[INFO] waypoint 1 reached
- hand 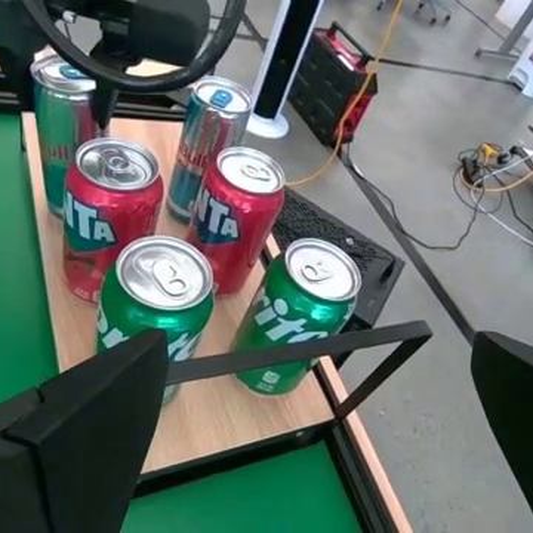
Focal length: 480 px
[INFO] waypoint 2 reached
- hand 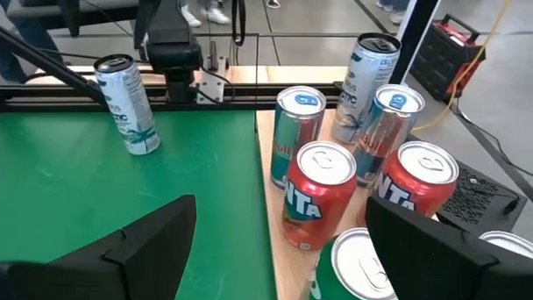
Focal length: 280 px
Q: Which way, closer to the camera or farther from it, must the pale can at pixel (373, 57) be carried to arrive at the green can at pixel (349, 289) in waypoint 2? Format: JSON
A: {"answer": "closer"}
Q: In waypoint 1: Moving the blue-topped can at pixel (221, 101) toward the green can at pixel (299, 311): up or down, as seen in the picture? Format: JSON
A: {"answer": "down"}
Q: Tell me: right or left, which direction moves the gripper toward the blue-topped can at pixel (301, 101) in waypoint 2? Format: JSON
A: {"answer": "right"}
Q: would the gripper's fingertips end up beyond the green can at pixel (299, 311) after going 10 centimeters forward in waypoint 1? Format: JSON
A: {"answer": false}
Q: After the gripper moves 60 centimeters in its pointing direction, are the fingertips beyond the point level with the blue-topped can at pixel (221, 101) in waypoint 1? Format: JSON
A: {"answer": true}
